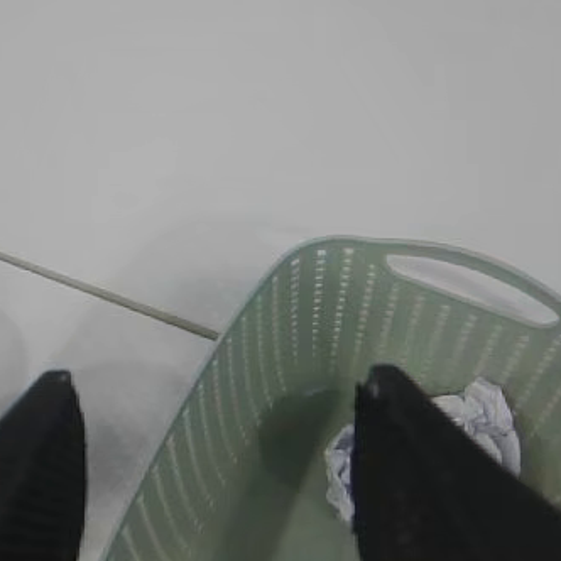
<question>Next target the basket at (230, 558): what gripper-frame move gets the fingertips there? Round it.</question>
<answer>right by 0.01 meters; down by 0.20 meters; forward by 0.15 meters</answer>
